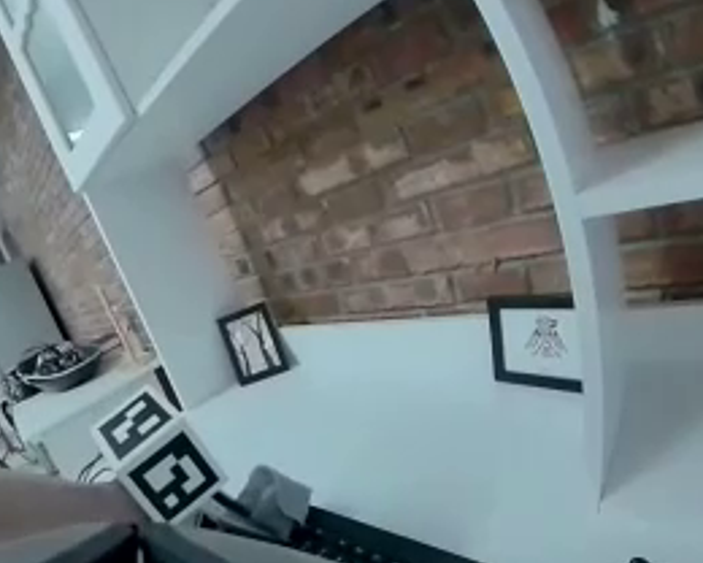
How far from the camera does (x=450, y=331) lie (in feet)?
2.124

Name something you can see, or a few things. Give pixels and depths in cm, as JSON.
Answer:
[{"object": "cloth", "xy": [266, 504], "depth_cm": 35.7}]

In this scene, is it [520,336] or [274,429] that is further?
[274,429]

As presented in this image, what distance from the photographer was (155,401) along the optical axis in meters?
0.272

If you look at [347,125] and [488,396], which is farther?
[347,125]

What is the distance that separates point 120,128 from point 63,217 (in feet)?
4.838

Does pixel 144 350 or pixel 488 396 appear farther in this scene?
pixel 144 350

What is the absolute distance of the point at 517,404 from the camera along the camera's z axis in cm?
53.5

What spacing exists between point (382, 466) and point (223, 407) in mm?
393

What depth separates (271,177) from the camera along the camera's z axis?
82.1cm

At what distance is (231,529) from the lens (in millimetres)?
295

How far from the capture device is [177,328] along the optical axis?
2.569 ft

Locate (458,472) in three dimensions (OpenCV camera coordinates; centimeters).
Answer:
(12.5, 19.6, 44.4)

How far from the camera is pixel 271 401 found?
0.731m

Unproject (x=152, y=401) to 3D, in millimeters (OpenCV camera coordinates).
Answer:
(-143, 91, 273)

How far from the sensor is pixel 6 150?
1.714 m

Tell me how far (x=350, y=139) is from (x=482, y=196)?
0.740 ft

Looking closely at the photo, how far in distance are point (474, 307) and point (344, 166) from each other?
0.307 meters
